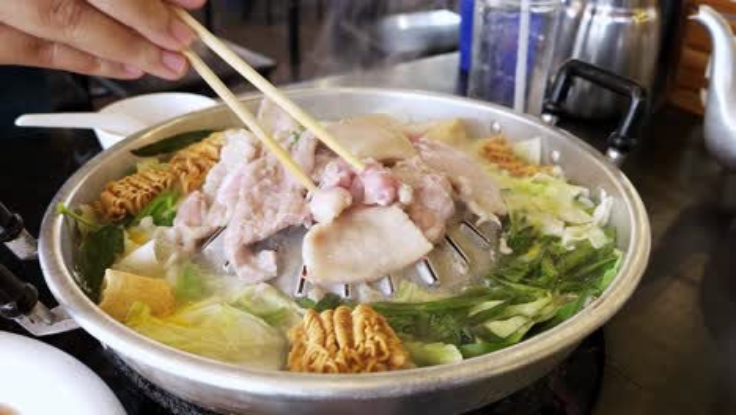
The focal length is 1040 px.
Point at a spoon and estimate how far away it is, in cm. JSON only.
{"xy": [84, 121], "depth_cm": 77.0}
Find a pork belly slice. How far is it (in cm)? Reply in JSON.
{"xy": [362, 246], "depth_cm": 59.0}
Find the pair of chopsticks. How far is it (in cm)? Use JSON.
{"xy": [266, 93], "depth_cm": 61.0}
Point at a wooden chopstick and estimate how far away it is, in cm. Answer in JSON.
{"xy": [269, 90], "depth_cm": 60.5}
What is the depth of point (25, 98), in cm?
101.6
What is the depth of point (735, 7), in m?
0.902
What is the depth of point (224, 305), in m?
0.593
